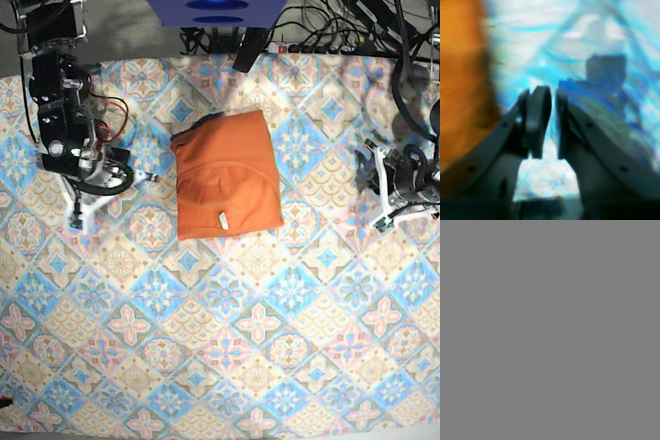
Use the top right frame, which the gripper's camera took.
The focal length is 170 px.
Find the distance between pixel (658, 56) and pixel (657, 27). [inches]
1.1 inches

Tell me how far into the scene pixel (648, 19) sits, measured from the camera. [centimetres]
17.4 centimetres

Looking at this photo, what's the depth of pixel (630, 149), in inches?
8.8 inches

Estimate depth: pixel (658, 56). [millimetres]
185 millimetres

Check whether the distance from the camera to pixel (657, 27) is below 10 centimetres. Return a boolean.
false

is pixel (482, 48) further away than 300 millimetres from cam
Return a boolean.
false

